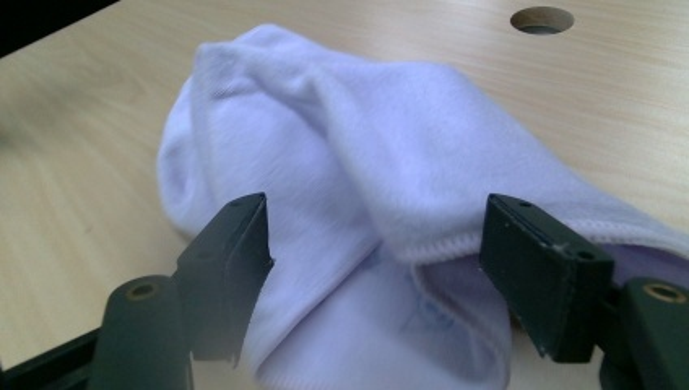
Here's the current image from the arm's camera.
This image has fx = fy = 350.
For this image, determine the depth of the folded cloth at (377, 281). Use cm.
17.4 cm
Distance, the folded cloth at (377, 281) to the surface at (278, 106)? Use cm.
10.6 cm
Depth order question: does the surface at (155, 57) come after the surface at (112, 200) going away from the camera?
Yes
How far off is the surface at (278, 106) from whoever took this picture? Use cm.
19.2 cm
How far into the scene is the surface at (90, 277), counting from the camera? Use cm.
21.2 cm
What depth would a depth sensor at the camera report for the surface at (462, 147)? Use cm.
14.9 cm
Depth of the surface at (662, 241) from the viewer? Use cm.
9.8 cm
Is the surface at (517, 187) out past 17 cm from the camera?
No
